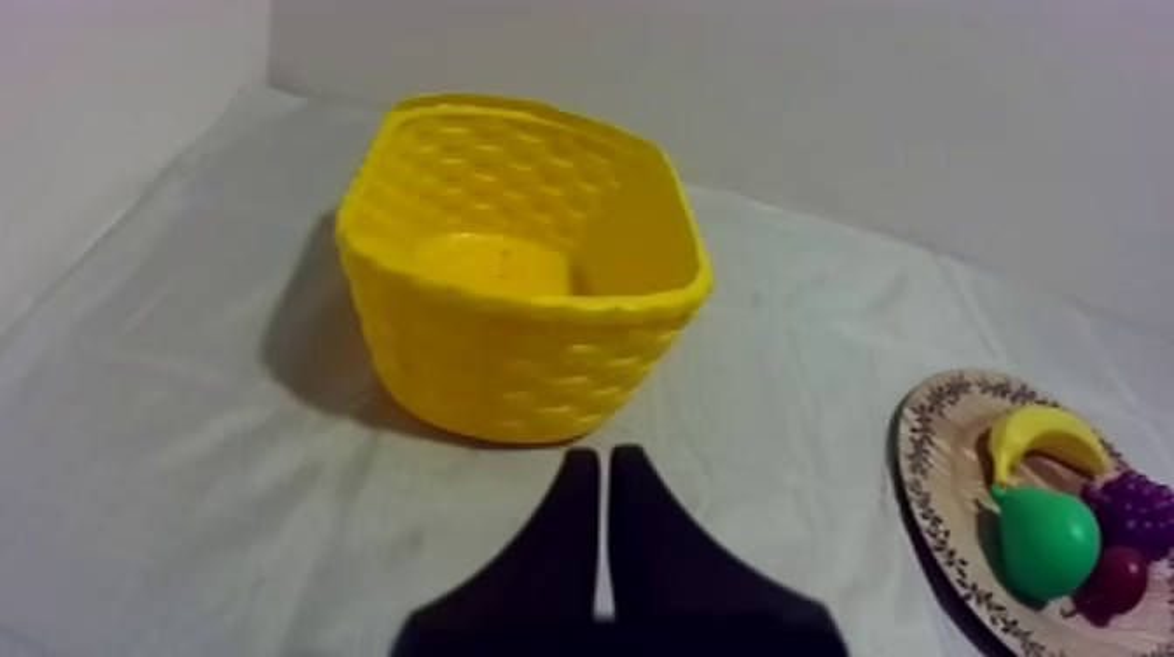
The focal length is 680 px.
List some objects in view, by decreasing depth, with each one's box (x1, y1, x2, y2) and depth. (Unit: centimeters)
- yellow plastic basket: [337, 94, 711, 444], 49.9 cm
- brown patterned plate: [896, 370, 1174, 657], 46.8 cm
- yellow toy banana: [989, 405, 1109, 486], 45.3 cm
- purple toy grape bunch: [1081, 470, 1174, 561], 38.1 cm
- green toy pear: [991, 486, 1101, 603], 33.5 cm
- dark red toy cherry: [1073, 545, 1150, 624], 32.9 cm

